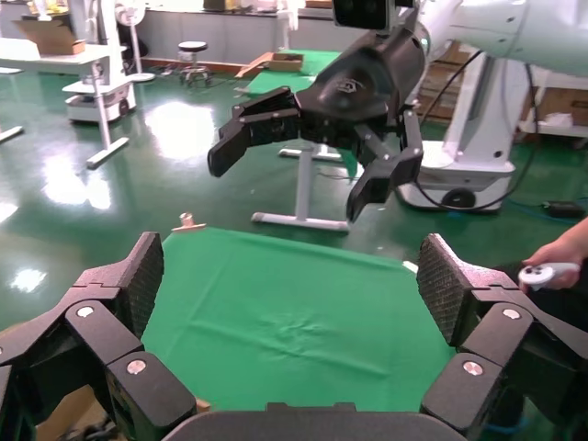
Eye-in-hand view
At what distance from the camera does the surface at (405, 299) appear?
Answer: Looks like 77.2 centimetres.
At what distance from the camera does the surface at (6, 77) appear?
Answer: Looks like 463.9 centimetres.
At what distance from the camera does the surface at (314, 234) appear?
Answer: Looks like 218.8 centimetres.
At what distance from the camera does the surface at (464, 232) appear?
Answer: Looks like 229.8 centimetres.
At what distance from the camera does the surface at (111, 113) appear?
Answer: Looks like 357.8 centimetres.
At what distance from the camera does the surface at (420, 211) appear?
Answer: Looks like 246.0 centimetres.
